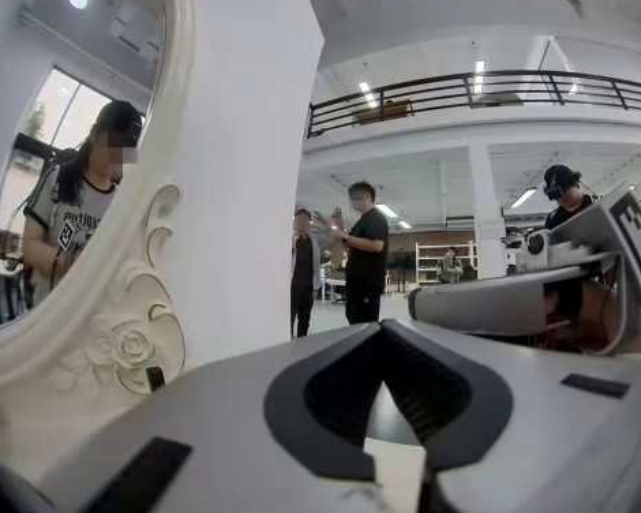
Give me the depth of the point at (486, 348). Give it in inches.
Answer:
2.5 in, roughly.
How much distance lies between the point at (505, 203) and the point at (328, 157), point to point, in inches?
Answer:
Looks like 137.0 in.
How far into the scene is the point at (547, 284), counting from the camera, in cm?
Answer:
Maybe 6.9 cm.
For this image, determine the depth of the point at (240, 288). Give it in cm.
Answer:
Around 45.3 cm.
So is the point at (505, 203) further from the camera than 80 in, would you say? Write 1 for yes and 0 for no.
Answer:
1
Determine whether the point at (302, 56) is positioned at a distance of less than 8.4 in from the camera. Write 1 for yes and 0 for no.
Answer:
0
